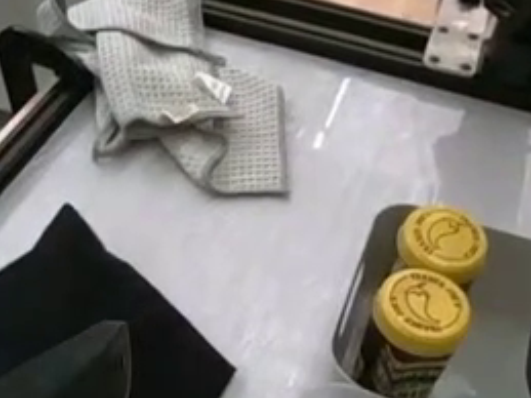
What's the yellow-topped jar near 419,327's width, in mm? No need to be exact. Spell it out.
=> forty-four millimetres
Longest side of the yellow-topped jar near 419,327 — how long, in mm? No need to be exact. Spell it out.
=> seventy-three millimetres
How far off is the yellow-topped jar near 419,327 from whoever took this picture, in mm? No need to be exact. Spell it out.
=> three hundred thirty-two millimetres
